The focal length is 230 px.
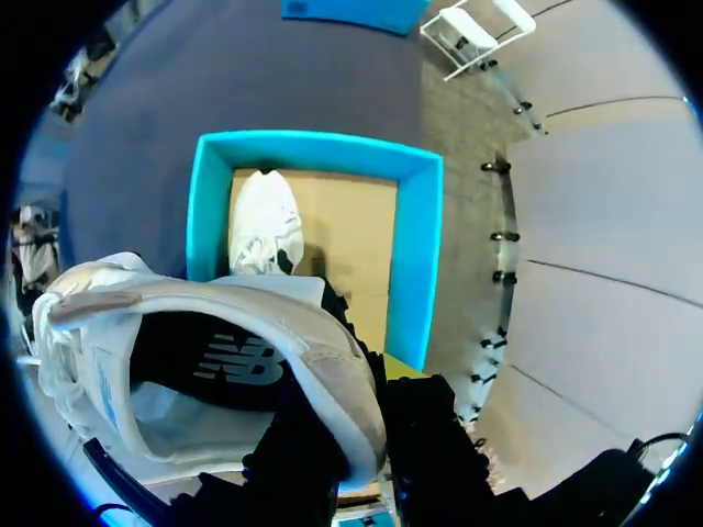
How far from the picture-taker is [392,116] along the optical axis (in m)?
0.371

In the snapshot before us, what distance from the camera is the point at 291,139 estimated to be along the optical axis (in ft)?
0.730

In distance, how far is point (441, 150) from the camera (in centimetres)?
123.0

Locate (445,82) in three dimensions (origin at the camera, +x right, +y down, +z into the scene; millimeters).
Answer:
(550, -1317, 1159)

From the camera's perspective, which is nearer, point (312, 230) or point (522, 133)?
point (312, 230)

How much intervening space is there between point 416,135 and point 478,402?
2233mm

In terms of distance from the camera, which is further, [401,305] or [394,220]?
[394,220]

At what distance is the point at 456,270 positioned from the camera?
4.555 feet

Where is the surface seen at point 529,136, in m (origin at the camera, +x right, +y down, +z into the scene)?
(1.460, -1.198, 1.429)

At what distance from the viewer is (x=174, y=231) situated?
0.983ft

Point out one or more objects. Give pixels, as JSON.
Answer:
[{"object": "white shoe", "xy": [209, 352]}]

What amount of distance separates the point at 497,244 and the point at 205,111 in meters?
1.710

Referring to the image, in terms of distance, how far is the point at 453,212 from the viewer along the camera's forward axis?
4.310 ft

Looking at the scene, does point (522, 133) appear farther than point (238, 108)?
Yes

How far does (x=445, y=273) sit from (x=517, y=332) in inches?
30.14

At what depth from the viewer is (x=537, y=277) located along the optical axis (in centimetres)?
122.8

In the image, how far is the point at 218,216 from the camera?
0.273m

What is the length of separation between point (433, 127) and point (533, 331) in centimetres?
149.2
